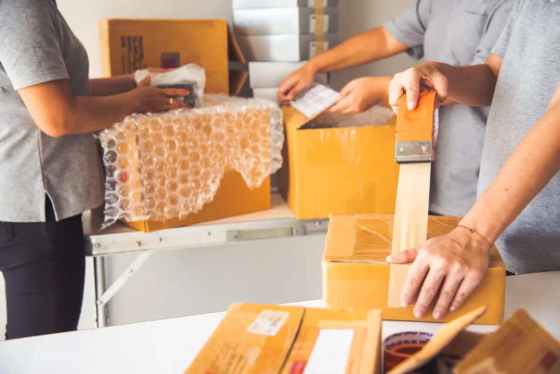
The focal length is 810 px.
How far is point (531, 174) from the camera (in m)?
1.321
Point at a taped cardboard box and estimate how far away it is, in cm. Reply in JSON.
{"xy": [371, 270], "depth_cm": 130.4}
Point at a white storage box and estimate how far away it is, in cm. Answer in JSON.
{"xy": [285, 21], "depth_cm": 211.3}
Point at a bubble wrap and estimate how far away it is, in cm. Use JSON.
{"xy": [187, 155], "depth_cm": 192.5}
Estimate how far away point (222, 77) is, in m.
2.184
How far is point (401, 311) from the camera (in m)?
1.308
